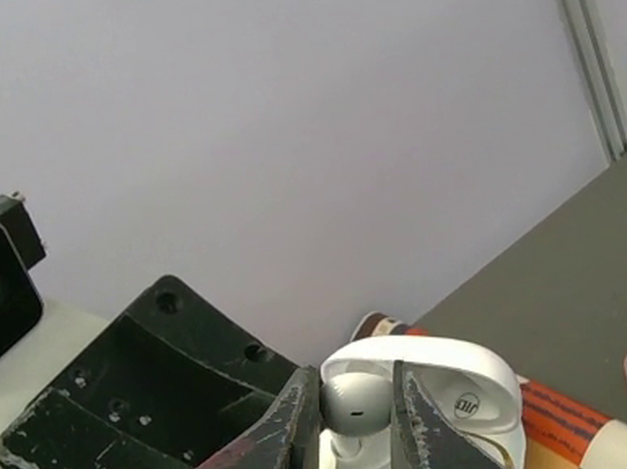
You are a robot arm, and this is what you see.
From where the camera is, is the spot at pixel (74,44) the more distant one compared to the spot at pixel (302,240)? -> no
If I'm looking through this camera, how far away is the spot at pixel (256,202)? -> about 703 millimeters
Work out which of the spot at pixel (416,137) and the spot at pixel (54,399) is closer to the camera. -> the spot at pixel (54,399)
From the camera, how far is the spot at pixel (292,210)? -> about 720 millimeters
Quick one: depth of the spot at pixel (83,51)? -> about 620 millimeters
